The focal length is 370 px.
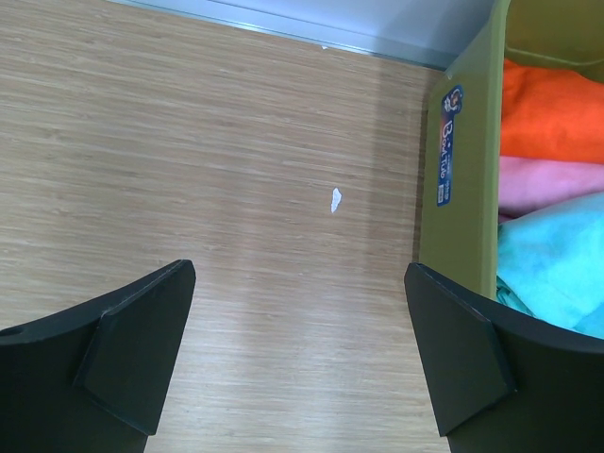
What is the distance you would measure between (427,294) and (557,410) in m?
0.062

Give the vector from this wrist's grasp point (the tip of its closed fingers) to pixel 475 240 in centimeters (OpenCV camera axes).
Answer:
(14.0, -0.7, 14.4)

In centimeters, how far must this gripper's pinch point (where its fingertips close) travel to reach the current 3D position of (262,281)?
26.5

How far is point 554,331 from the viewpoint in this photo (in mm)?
81

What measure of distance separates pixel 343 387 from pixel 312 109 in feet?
1.056

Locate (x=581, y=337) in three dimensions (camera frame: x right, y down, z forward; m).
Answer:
(0.058, 0.023, 0.076)

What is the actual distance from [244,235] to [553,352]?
14.32 inches

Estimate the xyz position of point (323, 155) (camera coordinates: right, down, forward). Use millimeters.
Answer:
(23, -83, 436)

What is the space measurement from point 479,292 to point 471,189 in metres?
0.088

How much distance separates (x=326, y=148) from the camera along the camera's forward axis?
43.7 cm

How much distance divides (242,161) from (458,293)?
0.343 m

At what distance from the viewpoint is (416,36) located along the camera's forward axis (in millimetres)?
473

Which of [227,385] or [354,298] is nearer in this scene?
[227,385]

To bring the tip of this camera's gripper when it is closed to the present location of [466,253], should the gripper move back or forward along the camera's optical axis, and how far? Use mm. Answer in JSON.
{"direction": "forward", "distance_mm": 157}

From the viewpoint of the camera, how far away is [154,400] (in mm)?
114

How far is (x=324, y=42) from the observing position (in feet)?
1.495

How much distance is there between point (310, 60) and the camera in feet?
1.465

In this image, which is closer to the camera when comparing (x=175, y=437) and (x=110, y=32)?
(x=175, y=437)

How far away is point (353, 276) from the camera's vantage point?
16.74 inches

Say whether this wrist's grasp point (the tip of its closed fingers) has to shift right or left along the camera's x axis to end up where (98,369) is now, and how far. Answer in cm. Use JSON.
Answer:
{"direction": "left", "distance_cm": 4.3}

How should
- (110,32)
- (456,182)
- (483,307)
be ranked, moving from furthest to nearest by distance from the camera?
1. (110,32)
2. (456,182)
3. (483,307)

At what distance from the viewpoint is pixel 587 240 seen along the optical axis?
11.65 inches

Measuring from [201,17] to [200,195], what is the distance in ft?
0.714

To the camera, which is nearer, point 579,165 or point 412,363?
point 579,165

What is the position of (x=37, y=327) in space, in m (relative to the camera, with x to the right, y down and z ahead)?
(-0.057, 0.022, 0.079)

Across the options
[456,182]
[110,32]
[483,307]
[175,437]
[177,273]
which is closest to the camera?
[483,307]

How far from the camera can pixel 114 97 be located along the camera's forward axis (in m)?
0.402
